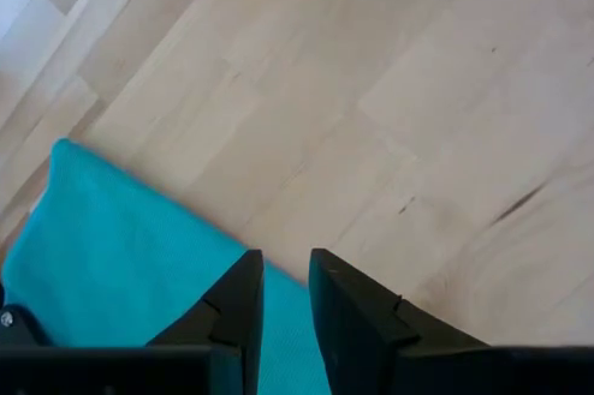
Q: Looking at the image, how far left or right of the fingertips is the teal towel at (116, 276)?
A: Maybe 0.098 meters left.
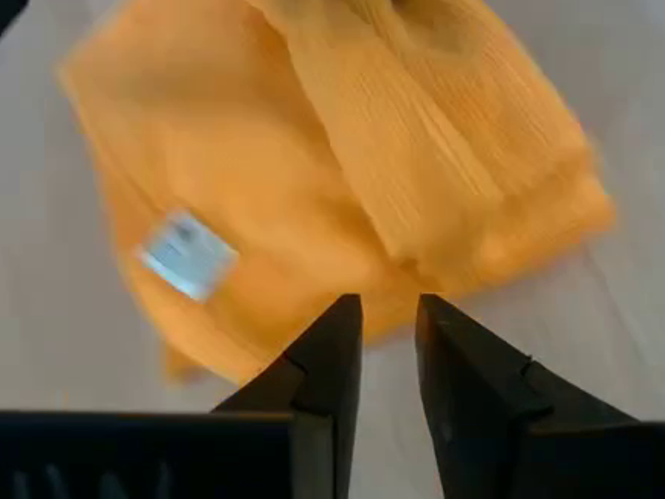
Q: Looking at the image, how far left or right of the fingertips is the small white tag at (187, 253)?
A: Maybe 0.058 meters left.
